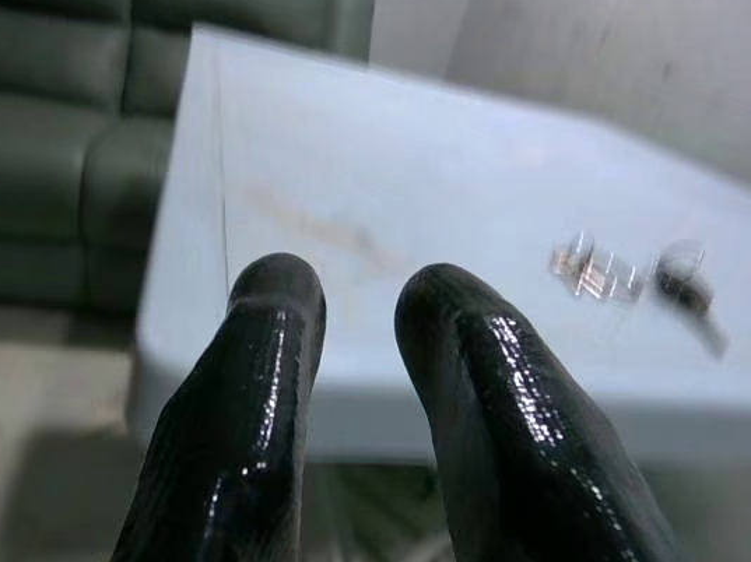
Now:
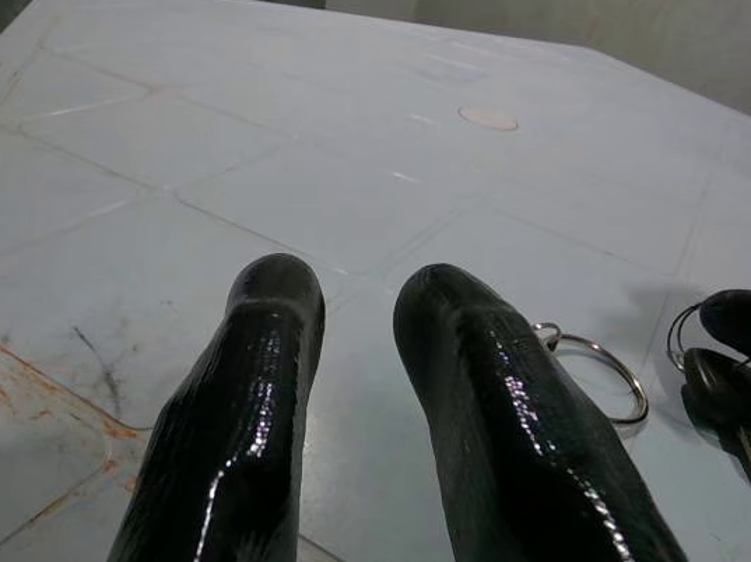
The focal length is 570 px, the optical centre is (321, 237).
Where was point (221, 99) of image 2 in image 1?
[348, 127]
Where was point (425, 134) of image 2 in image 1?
[489, 163]
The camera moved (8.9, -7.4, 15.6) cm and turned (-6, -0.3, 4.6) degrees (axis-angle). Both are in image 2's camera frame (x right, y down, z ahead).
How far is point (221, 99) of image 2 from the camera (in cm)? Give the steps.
Match in image 1: (348, 127)
Lens distortion: small
With the camera's turn undone = (348, 127) rotated by (6, 0.3, -4.6) degrees = (340, 62)
Disparity in x = 340 - 221 = 119 px
Pixels from centre = 340 - 321 = 19 px
Depth = (focal length · move right - pixels from centre · move ahead) / disparity = (570 · 8.9 - 19 · 15.6) / 119 = (5073 - 296.4) / 119 = 4776.6 / 119 = 40.1 cm
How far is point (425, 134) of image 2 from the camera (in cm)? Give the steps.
Match in image 1: (489, 163)
Lens distortion: small
With the camera's turn undone = (489, 163) rotated by (6, 0.3, -4.6) degrees = (487, 87)
Disparity in x = 487 - 425 = 62 px
Pixels from centre = 487 - 321 = 166 px
Depth = (focal length · move right - pixels from centre · move ahead) / disparity = (570 · 8.9 - 166 · 15.6) / 62 = (5073 - 2589.6) / 62 = 2483.4 / 62 = 40.1 cm
